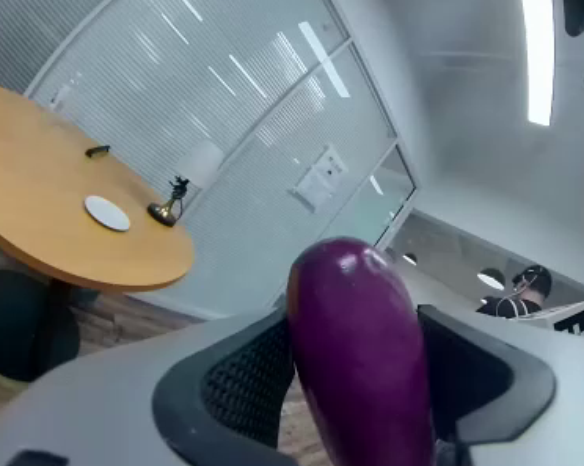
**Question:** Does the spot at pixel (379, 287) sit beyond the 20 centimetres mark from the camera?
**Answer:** No.

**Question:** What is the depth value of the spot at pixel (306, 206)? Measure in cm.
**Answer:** 192.6 centimetres from the camera.

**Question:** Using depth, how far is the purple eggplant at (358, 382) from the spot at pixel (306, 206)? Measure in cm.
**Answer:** Around 186.2 centimetres.

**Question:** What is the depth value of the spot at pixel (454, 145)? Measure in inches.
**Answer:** I'd say 88.0 inches.

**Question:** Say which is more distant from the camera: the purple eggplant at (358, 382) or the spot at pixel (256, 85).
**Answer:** The spot at pixel (256, 85) lies farther out.

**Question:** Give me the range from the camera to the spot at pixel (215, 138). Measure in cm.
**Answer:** Roughly 137.0 centimetres.

